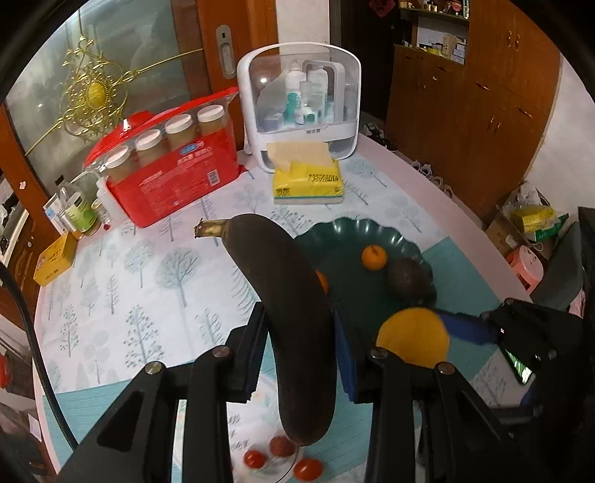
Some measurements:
Would the yellow tissue pack near x=306, y=177 go between two walls 28 cm apart?
Answer:
yes
What depth would a depth sensor at the camera report for the dark green wavy-edged dish near x=333, y=245?
Answer:
The camera sees the dark green wavy-edged dish near x=333, y=245 at a depth of 36.8 cm.
